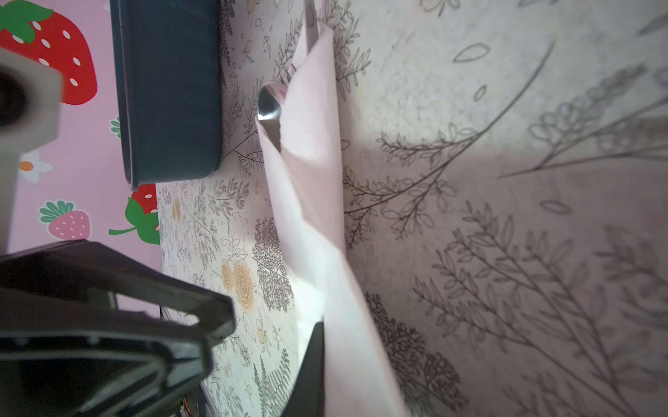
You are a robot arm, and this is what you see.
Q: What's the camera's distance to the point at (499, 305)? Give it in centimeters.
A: Approximately 6.8 cm.
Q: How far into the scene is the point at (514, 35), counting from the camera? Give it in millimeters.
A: Maybe 61 mm.
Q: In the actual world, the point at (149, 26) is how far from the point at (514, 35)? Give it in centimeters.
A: Straight line: 21.1 cm.
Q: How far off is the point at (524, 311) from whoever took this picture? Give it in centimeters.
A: Looks like 6.3 cm.
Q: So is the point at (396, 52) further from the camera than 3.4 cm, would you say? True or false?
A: true
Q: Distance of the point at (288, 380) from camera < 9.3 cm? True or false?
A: false
